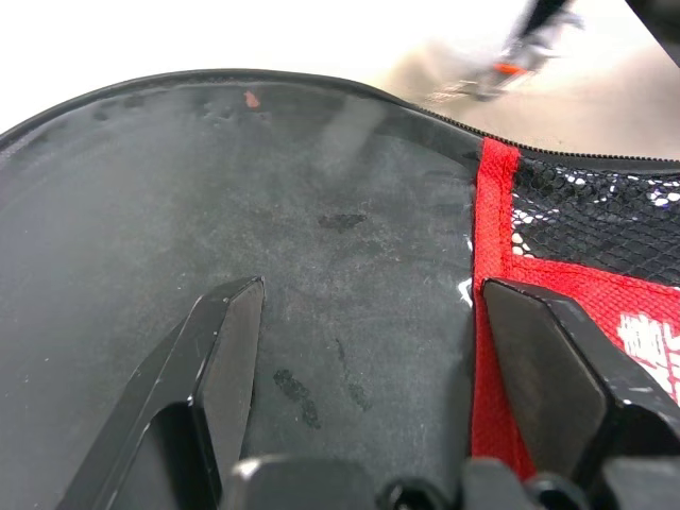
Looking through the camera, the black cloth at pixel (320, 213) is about 13 cm away.
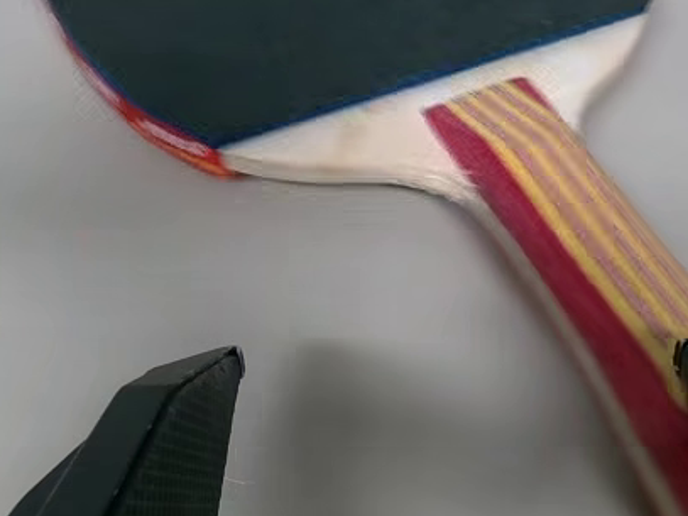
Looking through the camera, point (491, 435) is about 12 cm away.
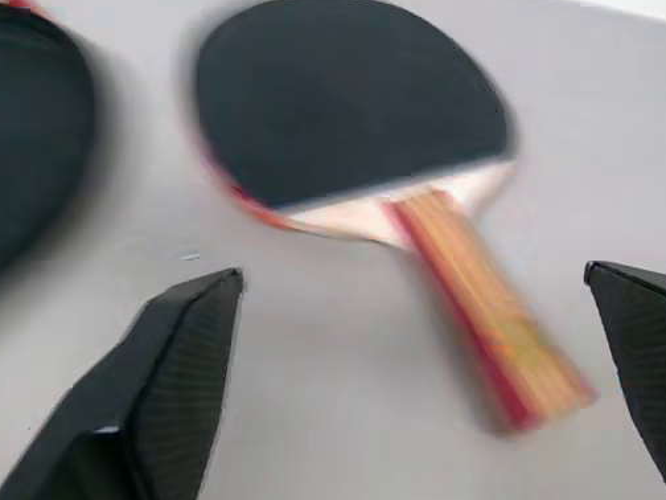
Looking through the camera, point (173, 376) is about 7 cm away.
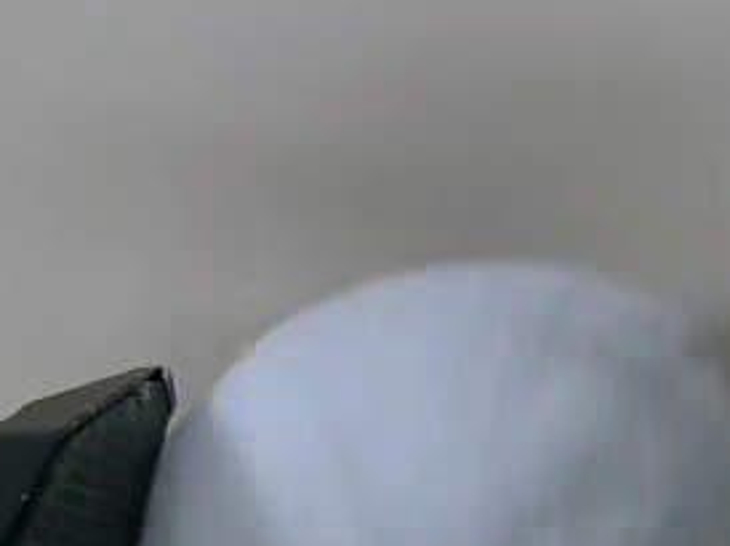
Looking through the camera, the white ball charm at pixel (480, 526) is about 8 cm away.
